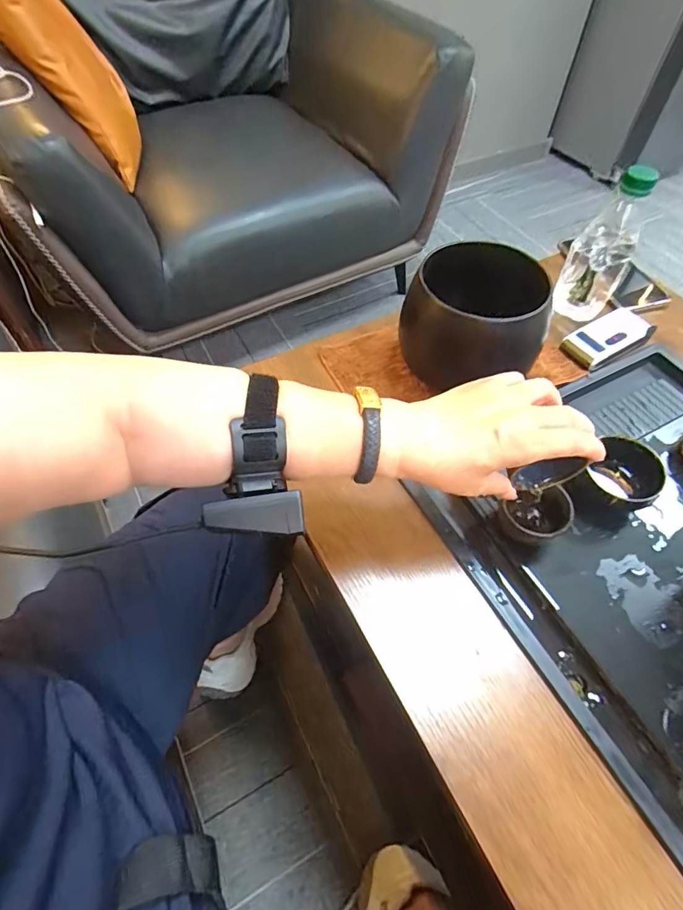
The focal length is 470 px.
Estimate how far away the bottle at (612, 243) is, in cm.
55.7
